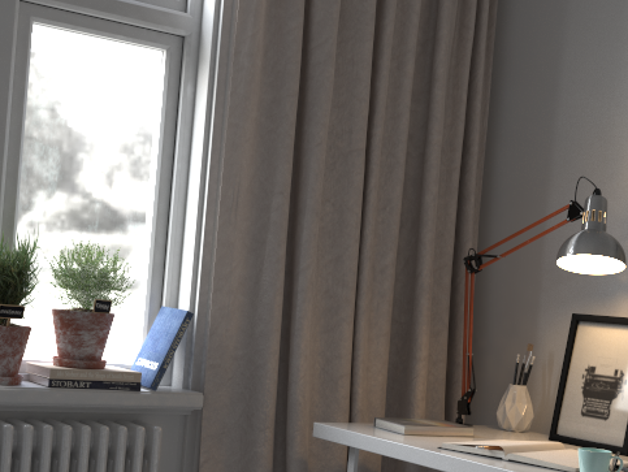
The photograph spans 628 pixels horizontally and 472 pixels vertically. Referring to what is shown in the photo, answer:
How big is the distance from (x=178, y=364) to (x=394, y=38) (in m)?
1.09

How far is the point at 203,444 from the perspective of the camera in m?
2.96

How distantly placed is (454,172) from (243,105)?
702 millimetres

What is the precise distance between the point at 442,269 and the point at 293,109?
665 mm

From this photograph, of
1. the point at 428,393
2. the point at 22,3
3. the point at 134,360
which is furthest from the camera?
the point at 428,393

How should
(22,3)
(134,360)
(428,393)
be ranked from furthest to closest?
(428,393), (134,360), (22,3)

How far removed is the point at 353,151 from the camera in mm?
3138

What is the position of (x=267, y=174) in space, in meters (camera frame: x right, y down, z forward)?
(-0.12, -0.16, 3.03)

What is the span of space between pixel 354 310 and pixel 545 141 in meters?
0.73

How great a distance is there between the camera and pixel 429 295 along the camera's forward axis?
3219 mm

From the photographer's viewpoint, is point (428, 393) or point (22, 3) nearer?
point (22, 3)

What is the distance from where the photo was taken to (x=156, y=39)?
3.07m

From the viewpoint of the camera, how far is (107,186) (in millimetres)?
3020

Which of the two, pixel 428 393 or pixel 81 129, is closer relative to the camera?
pixel 81 129

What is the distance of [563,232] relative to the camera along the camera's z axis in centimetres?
318

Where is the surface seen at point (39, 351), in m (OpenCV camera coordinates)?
(-0.70, 0.29, 2.92)

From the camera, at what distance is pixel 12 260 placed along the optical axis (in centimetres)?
270

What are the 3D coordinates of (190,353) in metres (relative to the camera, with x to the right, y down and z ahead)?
(-0.32, 0.31, 3.02)

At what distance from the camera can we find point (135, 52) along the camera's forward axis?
3.07 metres

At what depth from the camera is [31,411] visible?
278cm

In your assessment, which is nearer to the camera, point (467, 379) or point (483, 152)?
point (467, 379)

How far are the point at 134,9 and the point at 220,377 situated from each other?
0.97 meters

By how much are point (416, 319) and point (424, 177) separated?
1.31ft
